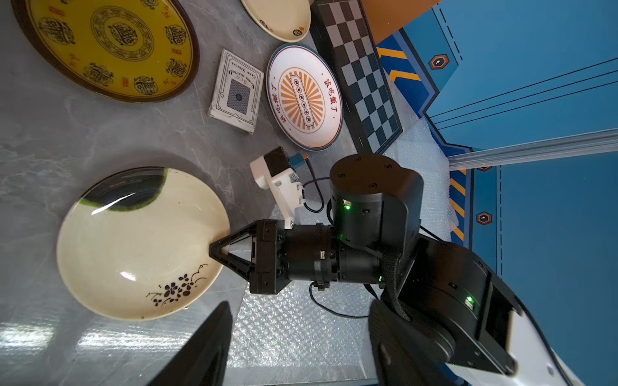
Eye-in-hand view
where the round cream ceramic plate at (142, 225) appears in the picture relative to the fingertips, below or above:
Above.
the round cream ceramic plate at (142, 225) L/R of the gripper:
Left.
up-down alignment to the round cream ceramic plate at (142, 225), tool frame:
Down: 54mm.
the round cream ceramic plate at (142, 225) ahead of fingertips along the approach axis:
135mm.
